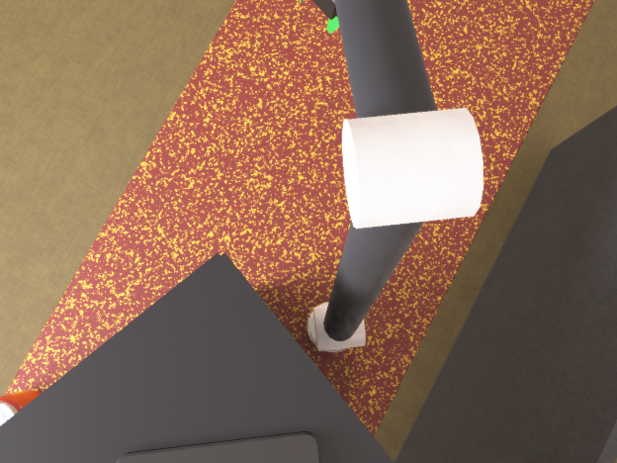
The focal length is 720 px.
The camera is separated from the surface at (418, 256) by one hundred thirteen centimetres.
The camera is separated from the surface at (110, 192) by one hundred ninety-seven centimetres.
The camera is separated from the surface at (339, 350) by one hundred seven centimetres.
